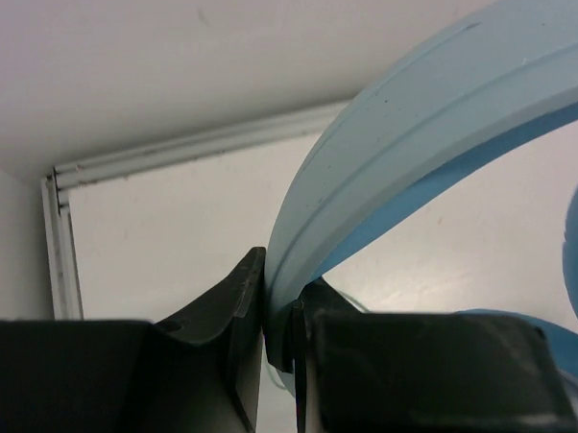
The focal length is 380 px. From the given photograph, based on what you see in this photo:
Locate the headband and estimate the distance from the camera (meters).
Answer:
(416, 115), 0.075 meters

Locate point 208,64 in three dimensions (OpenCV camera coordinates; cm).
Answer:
(-11.7, -22.0, 53.6)

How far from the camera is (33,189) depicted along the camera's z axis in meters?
0.665

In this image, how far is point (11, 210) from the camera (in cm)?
58.7

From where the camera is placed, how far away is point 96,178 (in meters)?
0.614

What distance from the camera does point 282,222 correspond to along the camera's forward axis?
10.2 centimetres

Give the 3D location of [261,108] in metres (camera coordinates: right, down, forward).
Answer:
(-0.050, -0.192, 0.657)

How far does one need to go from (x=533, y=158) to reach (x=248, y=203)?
0.519m

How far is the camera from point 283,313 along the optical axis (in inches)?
3.98

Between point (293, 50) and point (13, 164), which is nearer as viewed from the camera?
point (293, 50)

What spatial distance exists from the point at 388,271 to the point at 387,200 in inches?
20.79

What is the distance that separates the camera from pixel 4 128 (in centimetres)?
53.1

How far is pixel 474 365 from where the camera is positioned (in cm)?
3.1

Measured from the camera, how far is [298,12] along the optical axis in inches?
19.70

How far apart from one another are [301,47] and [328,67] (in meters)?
0.075

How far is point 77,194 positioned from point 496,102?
64.4 centimetres

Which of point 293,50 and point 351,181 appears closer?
point 351,181

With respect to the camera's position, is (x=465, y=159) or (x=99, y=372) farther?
(x=465, y=159)
